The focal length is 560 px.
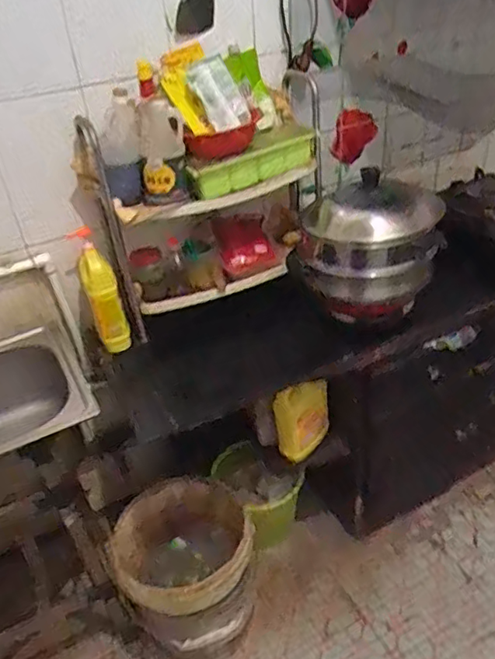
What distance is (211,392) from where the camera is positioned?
137.3 cm

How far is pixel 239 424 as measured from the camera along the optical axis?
144.7 cm

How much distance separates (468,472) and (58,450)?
1120 millimetres

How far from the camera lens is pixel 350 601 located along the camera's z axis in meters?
1.307

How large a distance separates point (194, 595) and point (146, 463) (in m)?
0.458

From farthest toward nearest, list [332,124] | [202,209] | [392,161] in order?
[392,161], [332,124], [202,209]

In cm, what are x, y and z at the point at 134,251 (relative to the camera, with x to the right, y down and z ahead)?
(-21.8, -15.0, 109.7)

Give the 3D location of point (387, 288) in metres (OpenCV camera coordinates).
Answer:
(0.264, -0.077, 1.063)

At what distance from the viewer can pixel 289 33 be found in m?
1.211

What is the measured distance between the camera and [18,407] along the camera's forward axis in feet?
3.809

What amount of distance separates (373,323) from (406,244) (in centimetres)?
18.2

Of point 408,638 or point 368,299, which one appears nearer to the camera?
point 368,299

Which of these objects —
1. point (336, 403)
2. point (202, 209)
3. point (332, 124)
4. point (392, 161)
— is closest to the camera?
point (202, 209)

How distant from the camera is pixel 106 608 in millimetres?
1332

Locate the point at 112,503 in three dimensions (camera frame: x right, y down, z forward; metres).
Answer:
(-0.375, 0.483, 1.558)

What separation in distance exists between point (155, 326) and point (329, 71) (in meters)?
0.686

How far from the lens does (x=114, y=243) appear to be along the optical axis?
1.085 meters

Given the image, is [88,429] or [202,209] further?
[88,429]

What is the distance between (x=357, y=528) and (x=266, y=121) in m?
0.997

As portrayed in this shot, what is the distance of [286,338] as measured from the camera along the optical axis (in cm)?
132.5

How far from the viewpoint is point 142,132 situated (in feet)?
3.422

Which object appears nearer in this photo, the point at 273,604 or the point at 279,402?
the point at 279,402

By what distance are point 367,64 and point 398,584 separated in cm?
122.2
